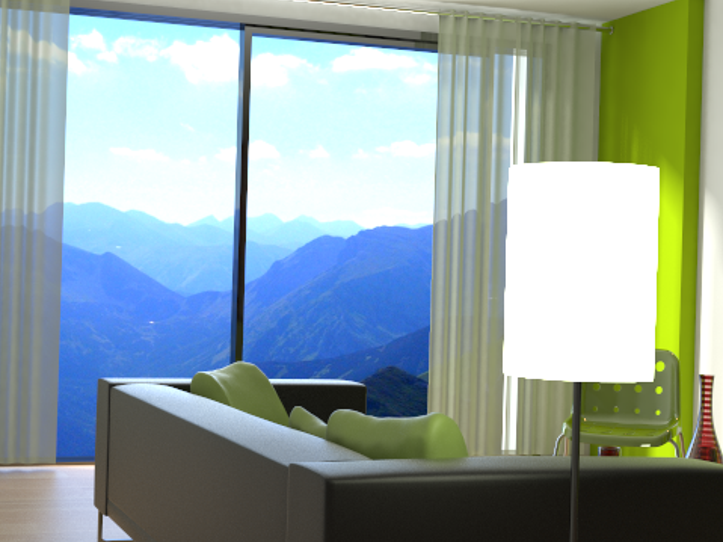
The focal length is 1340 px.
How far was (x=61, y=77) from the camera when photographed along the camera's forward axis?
690cm

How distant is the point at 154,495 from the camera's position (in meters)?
4.09

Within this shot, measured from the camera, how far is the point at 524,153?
789 cm

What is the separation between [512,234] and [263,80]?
11.4 metres

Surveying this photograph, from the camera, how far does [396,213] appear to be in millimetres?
13780

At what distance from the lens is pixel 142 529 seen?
167 inches

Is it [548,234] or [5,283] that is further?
[5,283]

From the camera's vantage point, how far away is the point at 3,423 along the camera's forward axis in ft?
22.3

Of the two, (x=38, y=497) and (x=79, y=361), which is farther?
(x=79, y=361)

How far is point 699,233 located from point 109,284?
737 cm

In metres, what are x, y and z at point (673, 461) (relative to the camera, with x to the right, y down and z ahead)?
(0.71, 0.43, 3.07)

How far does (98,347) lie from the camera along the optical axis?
43.7 feet

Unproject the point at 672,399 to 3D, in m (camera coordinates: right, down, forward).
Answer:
(1.36, 0.56, 5.93)

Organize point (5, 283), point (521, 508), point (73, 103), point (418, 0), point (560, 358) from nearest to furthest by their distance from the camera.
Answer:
point (560, 358) → point (521, 508) → point (5, 283) → point (418, 0) → point (73, 103)

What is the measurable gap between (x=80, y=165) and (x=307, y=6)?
20.4 ft

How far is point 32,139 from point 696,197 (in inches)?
141

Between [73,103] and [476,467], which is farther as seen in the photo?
[73,103]

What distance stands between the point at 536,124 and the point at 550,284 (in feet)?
18.3

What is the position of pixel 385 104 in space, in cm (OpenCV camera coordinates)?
(25, -171, 1380)

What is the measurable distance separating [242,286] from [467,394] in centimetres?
146

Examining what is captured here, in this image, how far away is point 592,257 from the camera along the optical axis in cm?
243

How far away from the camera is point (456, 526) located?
108 inches

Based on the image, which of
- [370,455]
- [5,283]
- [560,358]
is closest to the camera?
[560,358]
